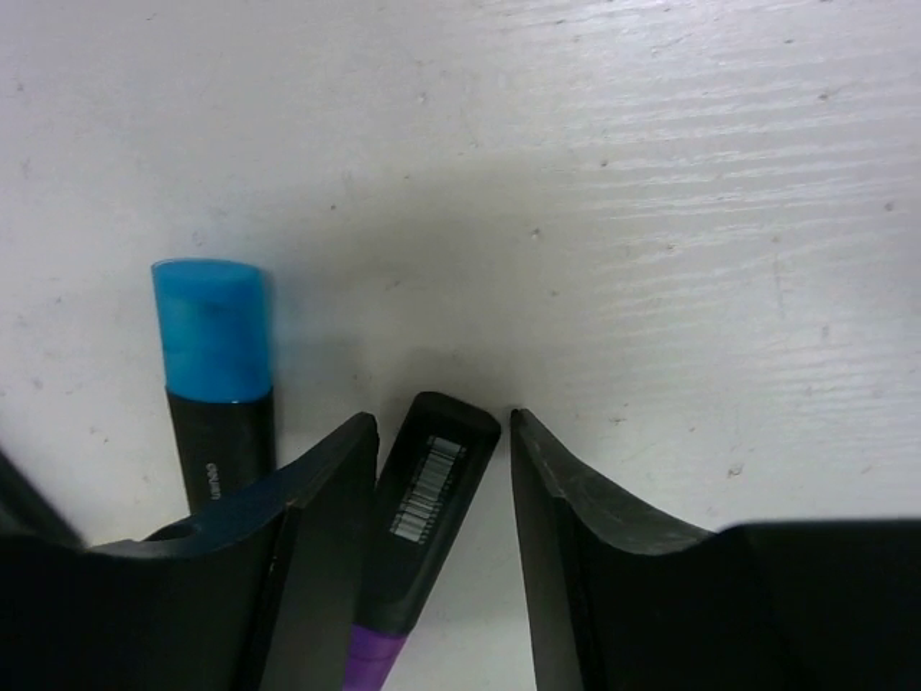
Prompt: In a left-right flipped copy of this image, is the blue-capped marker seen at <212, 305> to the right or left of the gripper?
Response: Right.

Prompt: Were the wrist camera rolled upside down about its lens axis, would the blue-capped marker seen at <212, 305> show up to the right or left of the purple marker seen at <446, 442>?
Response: Right.

